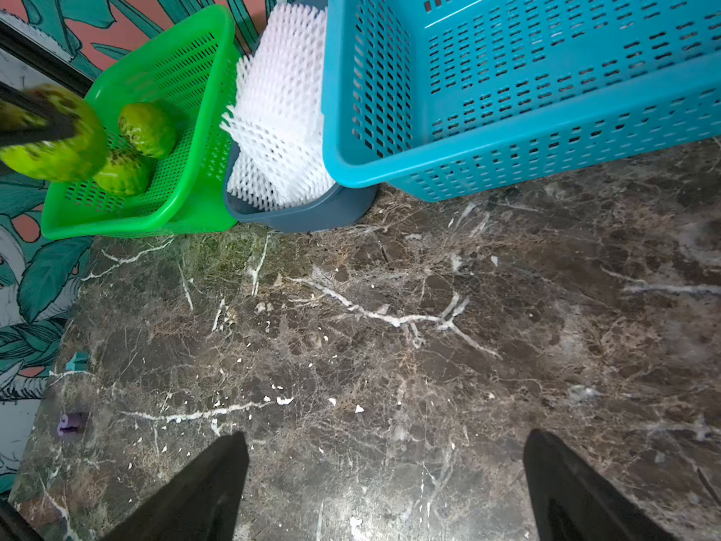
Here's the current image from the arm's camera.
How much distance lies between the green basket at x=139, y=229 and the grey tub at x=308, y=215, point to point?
0.191 m.
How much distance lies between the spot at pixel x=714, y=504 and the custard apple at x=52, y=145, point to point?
0.528 m.
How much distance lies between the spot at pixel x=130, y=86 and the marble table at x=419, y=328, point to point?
0.583 m.
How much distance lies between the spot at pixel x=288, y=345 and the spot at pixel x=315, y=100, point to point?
0.217 m.
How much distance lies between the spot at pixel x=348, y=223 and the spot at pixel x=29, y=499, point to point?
0.648 m.
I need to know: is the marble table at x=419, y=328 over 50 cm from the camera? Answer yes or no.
No.
